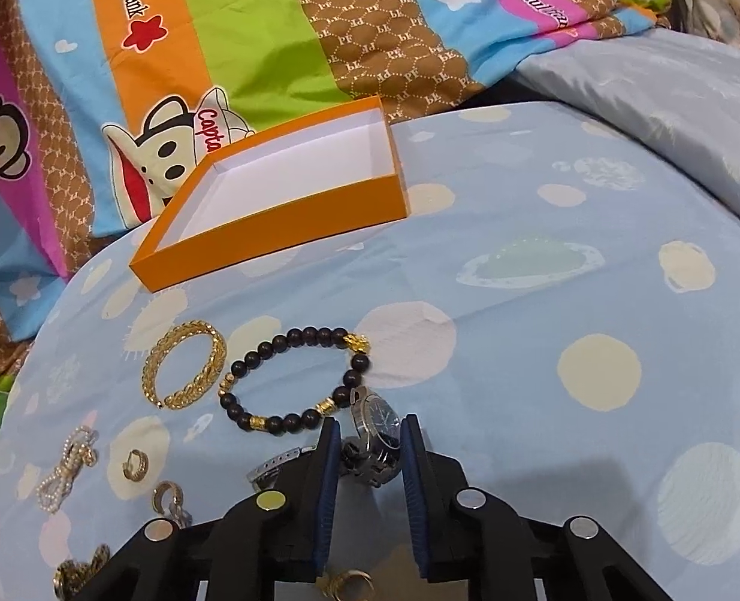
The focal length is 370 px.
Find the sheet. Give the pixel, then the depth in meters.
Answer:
(549, 325), 0.144 meters

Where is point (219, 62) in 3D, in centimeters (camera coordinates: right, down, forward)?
(-19.7, -32.1, 38.8)

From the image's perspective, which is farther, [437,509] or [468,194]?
[468,194]

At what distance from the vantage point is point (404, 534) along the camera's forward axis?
105 millimetres

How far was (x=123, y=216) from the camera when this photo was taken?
430 mm

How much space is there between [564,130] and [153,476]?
383 millimetres

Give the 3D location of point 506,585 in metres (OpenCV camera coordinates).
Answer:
(0.024, 0.049, 0.047)

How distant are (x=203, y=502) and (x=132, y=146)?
18.01 inches

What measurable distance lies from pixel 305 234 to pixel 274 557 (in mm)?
197

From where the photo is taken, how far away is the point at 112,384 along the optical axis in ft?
0.667

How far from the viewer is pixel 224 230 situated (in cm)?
22.8

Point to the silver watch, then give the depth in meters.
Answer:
[372,433], 0.119 meters

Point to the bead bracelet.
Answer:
[292,379]

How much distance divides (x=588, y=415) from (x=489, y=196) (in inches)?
5.90

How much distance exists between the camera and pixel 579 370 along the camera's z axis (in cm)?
12.6

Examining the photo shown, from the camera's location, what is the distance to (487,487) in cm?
10.8

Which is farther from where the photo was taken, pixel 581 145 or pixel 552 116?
pixel 552 116

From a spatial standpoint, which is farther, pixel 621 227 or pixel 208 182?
pixel 208 182

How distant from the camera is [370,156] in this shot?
1.007 feet

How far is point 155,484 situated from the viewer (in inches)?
5.59
